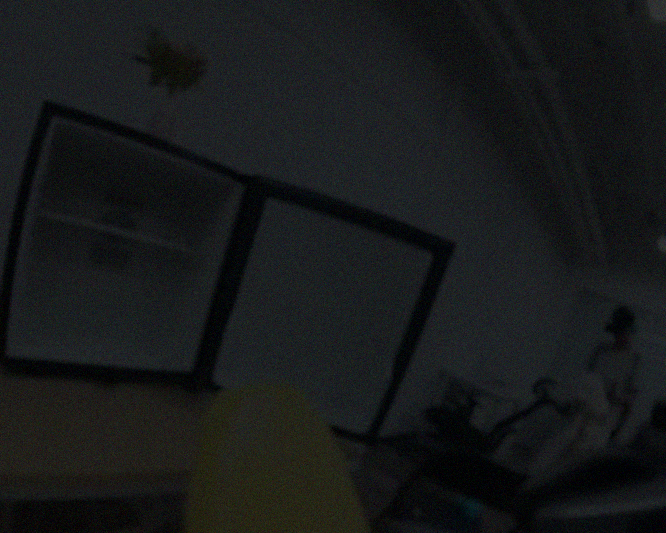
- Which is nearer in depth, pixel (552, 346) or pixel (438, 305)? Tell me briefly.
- Pixel (438, 305), by the look of it.
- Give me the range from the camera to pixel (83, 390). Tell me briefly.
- About 0.51 m from the camera.
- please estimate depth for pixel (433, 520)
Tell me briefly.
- Estimated at 1.07 m.
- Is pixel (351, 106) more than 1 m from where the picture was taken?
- yep
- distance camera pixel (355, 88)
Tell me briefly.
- 1.79 m.
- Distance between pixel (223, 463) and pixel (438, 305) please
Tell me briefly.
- Around 2.61 m.
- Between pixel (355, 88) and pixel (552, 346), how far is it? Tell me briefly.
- Just about 5.02 m.
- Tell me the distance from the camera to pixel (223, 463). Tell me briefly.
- Close to 0.09 m.
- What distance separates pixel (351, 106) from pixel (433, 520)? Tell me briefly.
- Close to 1.90 m.
